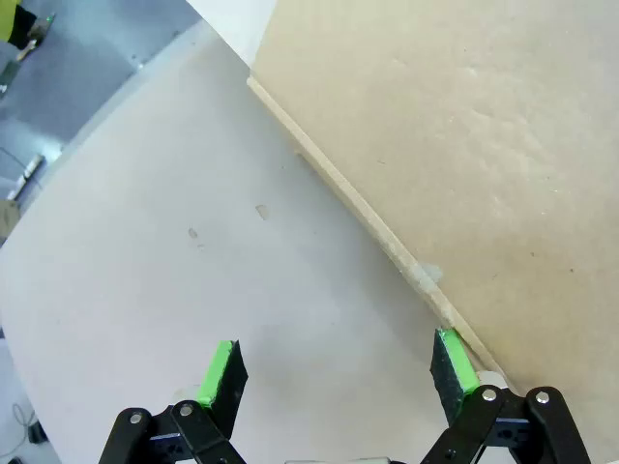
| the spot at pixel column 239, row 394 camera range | 12.6 cm |
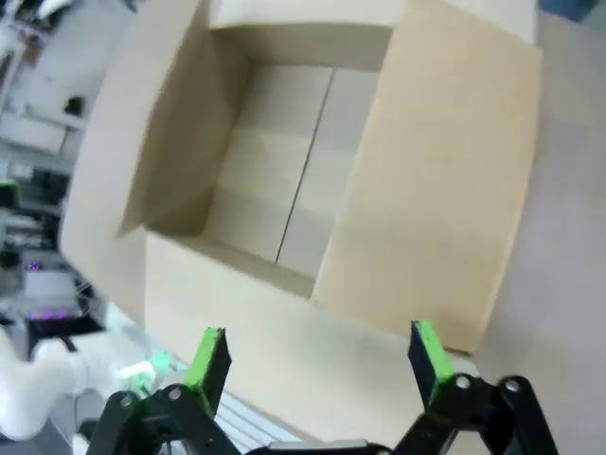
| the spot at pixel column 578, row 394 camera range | 24.1 cm |
